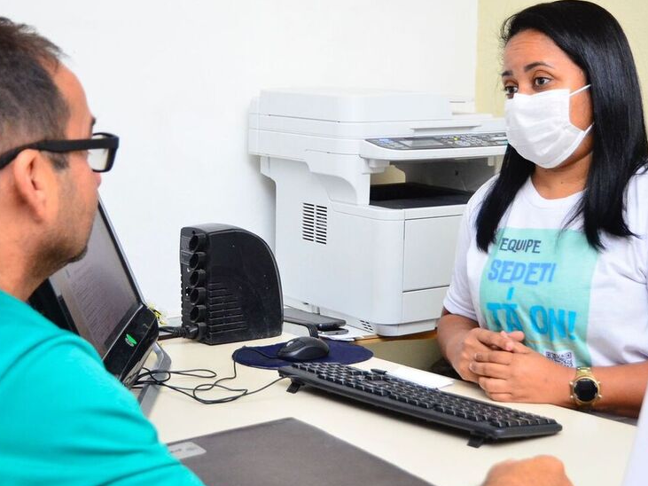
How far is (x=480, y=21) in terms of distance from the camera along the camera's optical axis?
313 cm

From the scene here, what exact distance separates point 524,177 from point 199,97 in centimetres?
106

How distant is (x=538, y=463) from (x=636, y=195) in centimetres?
79

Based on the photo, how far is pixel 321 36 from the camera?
2.78m

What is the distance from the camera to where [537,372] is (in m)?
1.52

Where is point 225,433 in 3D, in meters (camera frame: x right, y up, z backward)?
(-0.14, -0.27, -1.31)

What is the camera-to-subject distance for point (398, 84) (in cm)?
299

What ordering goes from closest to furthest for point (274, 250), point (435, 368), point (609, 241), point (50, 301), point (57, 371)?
point (57, 371) < point (50, 301) < point (609, 241) < point (435, 368) < point (274, 250)

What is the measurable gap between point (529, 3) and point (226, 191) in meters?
1.18

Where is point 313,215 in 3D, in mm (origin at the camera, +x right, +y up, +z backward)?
(-29, 77, -2495)

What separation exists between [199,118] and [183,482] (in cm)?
188

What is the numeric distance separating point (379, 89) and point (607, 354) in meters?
1.25

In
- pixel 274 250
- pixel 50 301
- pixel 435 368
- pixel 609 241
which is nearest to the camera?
pixel 50 301

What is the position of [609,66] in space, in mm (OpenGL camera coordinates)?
(550, 339, -1740)

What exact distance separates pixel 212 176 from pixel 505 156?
38.7 inches

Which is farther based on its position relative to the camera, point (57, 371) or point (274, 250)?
point (274, 250)

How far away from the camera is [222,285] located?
187cm

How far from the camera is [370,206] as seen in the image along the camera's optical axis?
2.33 meters

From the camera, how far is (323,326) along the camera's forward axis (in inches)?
84.1

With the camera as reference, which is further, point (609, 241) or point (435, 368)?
point (435, 368)

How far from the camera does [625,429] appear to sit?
137cm

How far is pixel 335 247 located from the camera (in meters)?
2.41

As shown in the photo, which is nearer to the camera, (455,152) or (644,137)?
(644,137)
